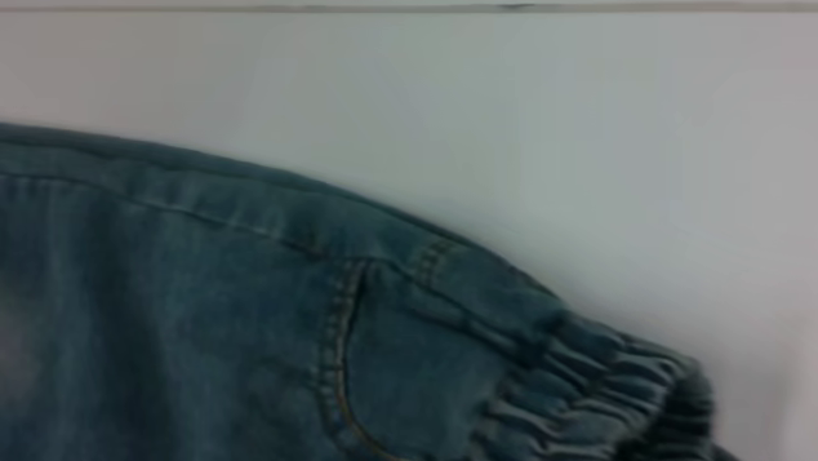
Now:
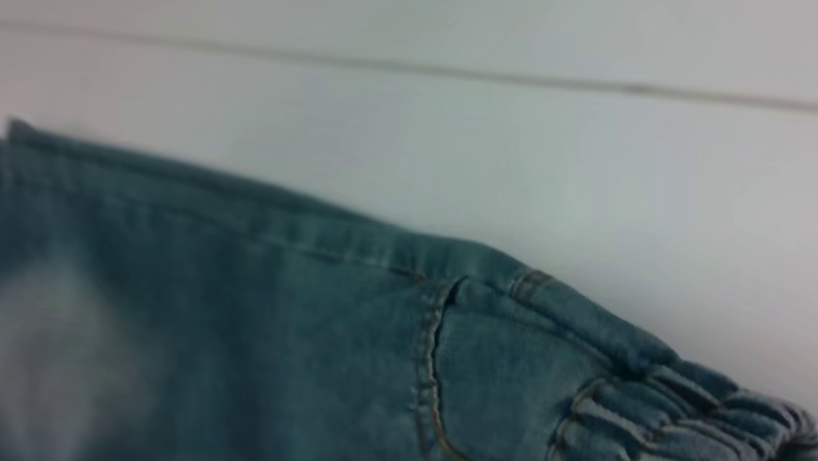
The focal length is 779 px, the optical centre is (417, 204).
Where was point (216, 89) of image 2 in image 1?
[96, 57]
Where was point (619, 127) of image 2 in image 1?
[501, 52]
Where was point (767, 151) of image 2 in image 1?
[642, 61]
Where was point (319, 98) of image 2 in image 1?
[202, 55]
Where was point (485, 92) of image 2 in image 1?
[369, 31]
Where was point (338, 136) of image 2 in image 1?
[225, 91]
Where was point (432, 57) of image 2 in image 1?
[314, 0]
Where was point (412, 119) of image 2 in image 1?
[297, 66]
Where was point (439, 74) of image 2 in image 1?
[321, 17]
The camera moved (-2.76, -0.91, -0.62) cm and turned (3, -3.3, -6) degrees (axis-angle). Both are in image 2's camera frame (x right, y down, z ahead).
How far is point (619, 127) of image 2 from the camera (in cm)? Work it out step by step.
In image 1: (501, 52)
Lens distortion: small
With the camera's turn undone = (501, 52) rotated by (-3, 3.3, 6) degrees = (559, 105)
Disparity in x = 559 - 619 = -60 px
Pixels from centre = 559 - 417 = 142 px
Depth = (focal length * move right - pixels from centre * move ahead) / disparity = (779 * (-2.76) - 142 * (-0.62)) / (-60) = (-2150.04 - (-88.04)) / (-60) = -2062 / (-60) = 34.4 cm
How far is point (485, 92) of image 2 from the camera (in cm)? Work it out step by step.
In image 1: (369, 31)
Lens distortion: small
With the camera's turn undone = (369, 31) rotated by (-3, 3.3, 6) degrees = (430, 72)
Disparity in x = 430 - 485 = -55 px
Pixels from centre = 430 - 417 = 13 px
Depth = (focal length * move right - pixels from centre * move ahead) / disparity = (779 * (-2.76) - 13 * (-0.62)) / (-55) = (-2150.04 - (-8.06)) / (-55) = -2141.98 / (-55) = 38.9 cm
